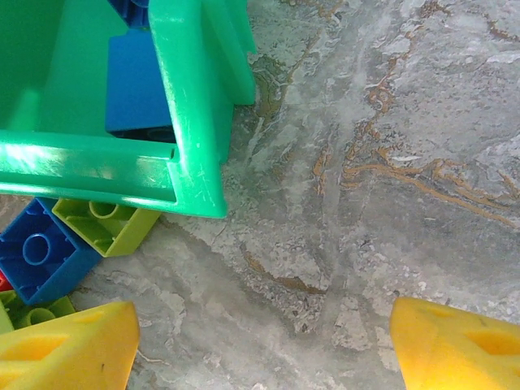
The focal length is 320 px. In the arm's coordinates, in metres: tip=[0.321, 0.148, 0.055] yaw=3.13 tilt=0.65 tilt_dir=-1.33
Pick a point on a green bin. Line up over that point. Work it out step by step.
Green bin: at (191, 122)
Going straight down, the gripper lands at: (282, 298)
Offset right in the picture ≈ -0.015 m
Offset up in the picture ≈ 0.052 m
Picture right, in the arm's axes = (cos(yaw), sin(yaw)) = (cos(3.13), sin(3.13)) = (-1.000, 0.012)
Picture up, in the arm's axes = (-sin(yaw), cos(yaw)) = (-0.012, -1.000)
Move = offset right × picture right + offset up × picture up = -0.015 × (-1.000, 0.012) + 0.052 × (-0.012, -1.000) = (0.014, -0.052) m
Goal = tip + move = (0.321, 0.148) + (0.014, -0.052) = (0.335, 0.096) m
Distance to move = √(0.014² + (-0.052)²) = 0.054 m
Lined up to begin with (within 0.02 m)? 0.054 ≥ 0.02, so no
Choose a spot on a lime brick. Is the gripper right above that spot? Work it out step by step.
Lime brick: at (106, 223)
Going straight down, the gripper lands at: (282, 298)
Offset right in the picture ≈ -0.072 m
Offset up in the picture ≈ 0.031 m
Picture right, in the arm's axes = (cos(yaw), sin(yaw)) = (cos(3.13), sin(3.13)) = (-1.000, 0.012)
Picture up, in the arm's axes = (-sin(yaw), cos(yaw)) = (-0.012, -1.000)
Move = offset right × picture right + offset up × picture up = -0.072 × (-1.000, 0.012) + 0.031 × (-0.012, -1.000) = (0.072, -0.032) m
Goal = tip + move = (0.321, 0.148) + (0.072, -0.032) = (0.393, 0.116) m
Distance to move = √(0.072² + (-0.032)²) = 0.079 m
Lined up (within 0.02 m)? 0.079 ≥ 0.02, so no
